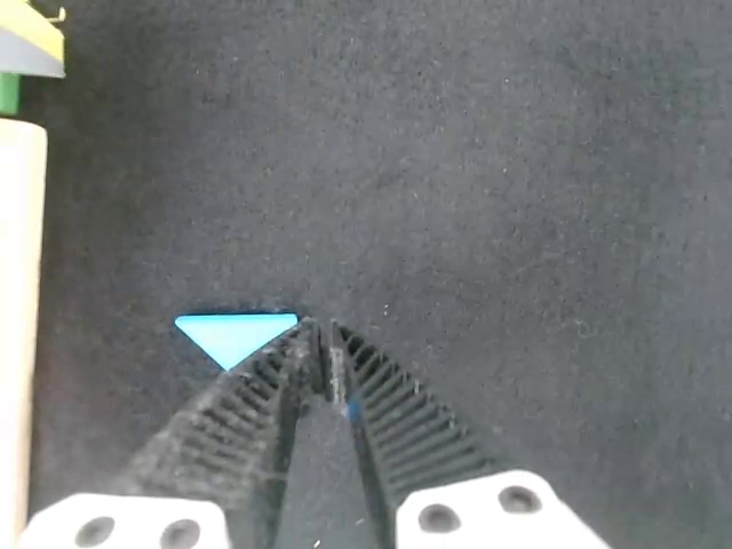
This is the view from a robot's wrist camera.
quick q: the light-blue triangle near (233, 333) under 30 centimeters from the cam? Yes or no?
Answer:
Yes.
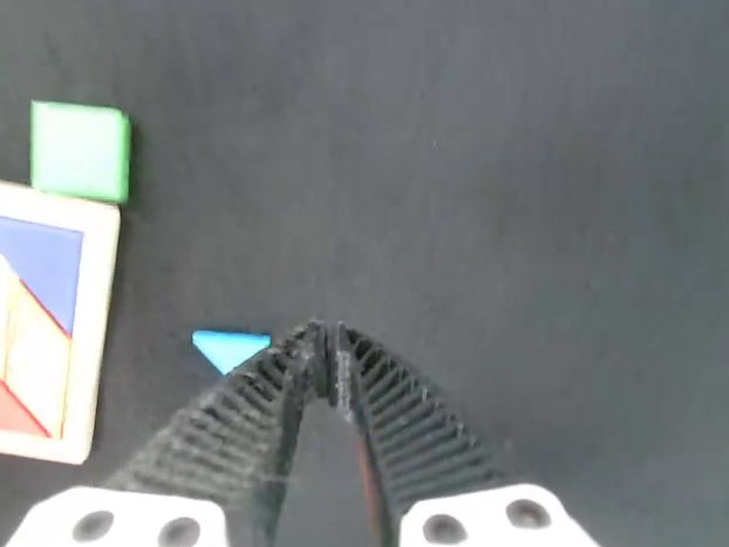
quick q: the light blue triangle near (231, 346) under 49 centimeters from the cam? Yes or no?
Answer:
Yes.
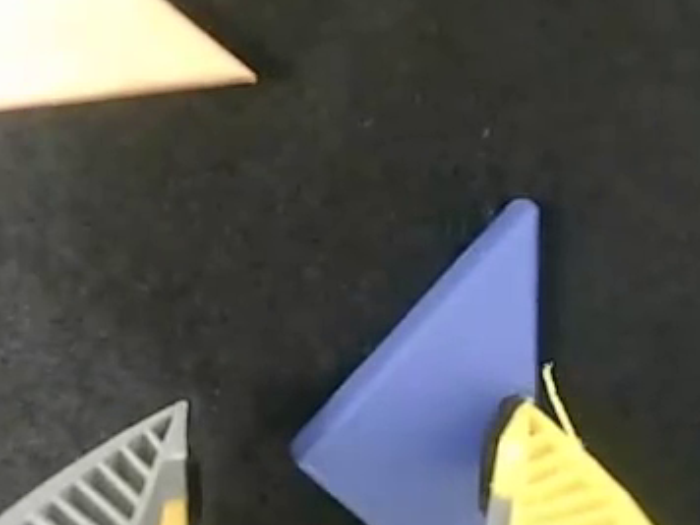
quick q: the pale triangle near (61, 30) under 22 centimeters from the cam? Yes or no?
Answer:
Yes.
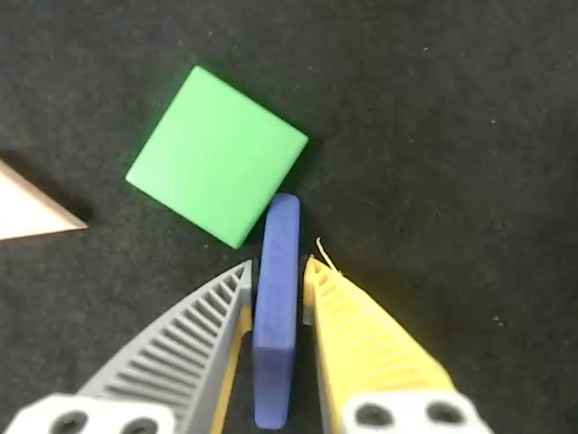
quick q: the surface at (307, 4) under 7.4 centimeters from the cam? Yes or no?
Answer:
No.
